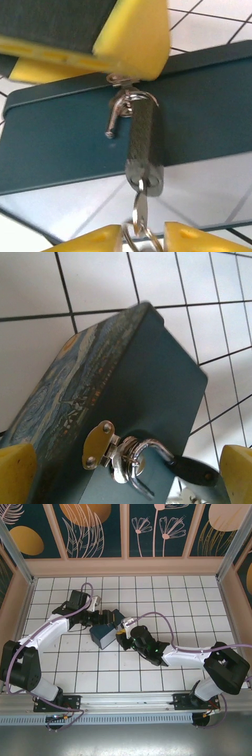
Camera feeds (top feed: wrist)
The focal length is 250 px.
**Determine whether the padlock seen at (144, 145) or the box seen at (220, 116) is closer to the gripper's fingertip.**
the padlock

